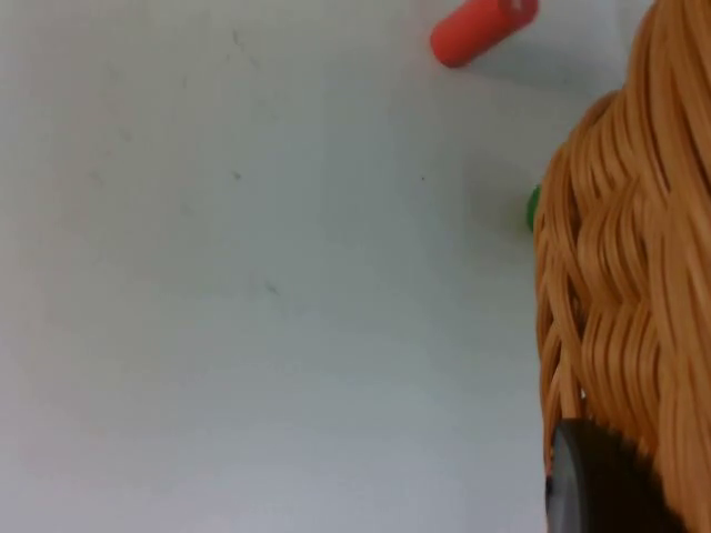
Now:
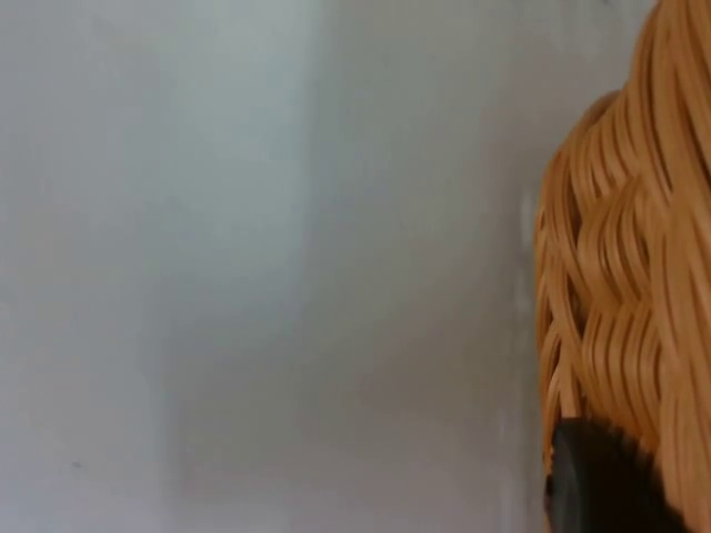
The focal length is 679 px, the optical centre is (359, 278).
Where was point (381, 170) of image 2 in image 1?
[144, 367]
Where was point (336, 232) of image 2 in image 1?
[118, 396]
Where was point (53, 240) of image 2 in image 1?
out of view
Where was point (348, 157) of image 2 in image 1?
[127, 362]
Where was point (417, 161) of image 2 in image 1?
[162, 363]
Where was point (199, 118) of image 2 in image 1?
[56, 349]
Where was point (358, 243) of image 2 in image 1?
[129, 401]
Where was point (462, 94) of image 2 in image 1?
[188, 331]
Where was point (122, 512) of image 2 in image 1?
[9, 519]
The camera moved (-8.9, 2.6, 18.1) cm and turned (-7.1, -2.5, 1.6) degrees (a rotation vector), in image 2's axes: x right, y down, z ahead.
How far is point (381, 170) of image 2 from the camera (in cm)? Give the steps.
Same point in image 1: (144, 367)
Lens distortion: small
With the camera's turn undone = (144, 367) rotated by (7.1, 2.5, -1.6) degrees = (179, 287)
Disparity in x = 179 - 381 = -202 px
Pixels from centre = 179 - 359 = -180 px
Depth = (focal length · move right - pixels from centre · move ahead) / disparity = (679 · (-8.9) - (-180) · 18.1) / (-202) = (-6043.1 - (-3258)) / (-202) = -2785.1 / (-202) = 13.8 cm
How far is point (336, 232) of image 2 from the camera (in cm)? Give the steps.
Same point in image 1: (118, 396)
Lens distortion: small
With the camera's turn undone = (118, 396) rotated by (7.1, 2.5, -1.6) degrees = (156, 316)
Disparity in x = 156 - 336 = -180 px
Pixels from centre = 156 - 359 = -203 px
Depth = (focal length · move right - pixels from centre · move ahead) / disparity = (679 · (-8.9) - (-203) · 18.1) / (-180) = (-6043.1 - (-3674.3)) / (-180) = -2368.8 / (-180) = 13.2 cm
